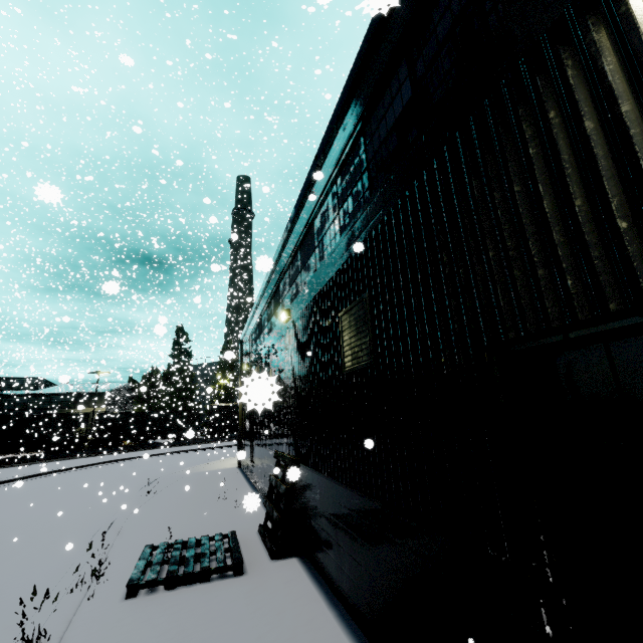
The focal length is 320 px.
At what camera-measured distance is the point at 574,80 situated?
1.99 meters

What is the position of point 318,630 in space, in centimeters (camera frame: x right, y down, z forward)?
(-3, 418, 435)

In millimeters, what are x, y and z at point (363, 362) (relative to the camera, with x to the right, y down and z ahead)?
(581, 567, 4477)

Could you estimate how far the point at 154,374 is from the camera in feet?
208

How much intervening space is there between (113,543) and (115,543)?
0.07 m

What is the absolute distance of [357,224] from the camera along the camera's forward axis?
4926mm

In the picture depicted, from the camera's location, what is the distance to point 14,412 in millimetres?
42906

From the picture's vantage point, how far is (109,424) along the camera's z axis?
3566 cm

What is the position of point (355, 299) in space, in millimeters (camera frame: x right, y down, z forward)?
(511, -328, 4883)

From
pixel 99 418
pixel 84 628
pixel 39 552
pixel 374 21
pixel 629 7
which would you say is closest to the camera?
pixel 629 7

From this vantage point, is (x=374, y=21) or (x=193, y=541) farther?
(x=193, y=541)

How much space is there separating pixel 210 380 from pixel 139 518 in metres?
52.4

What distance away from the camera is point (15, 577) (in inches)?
278

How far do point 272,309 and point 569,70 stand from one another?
10777 mm

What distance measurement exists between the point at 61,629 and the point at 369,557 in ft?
15.1

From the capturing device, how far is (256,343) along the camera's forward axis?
16.0 meters

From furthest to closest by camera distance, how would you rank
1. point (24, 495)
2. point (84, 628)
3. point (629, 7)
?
point (24, 495)
point (84, 628)
point (629, 7)

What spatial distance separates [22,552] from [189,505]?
14.0ft

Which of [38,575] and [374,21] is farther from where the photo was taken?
[38,575]

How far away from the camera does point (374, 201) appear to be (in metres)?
4.43

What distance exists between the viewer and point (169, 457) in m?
29.3

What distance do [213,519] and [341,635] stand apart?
649 cm
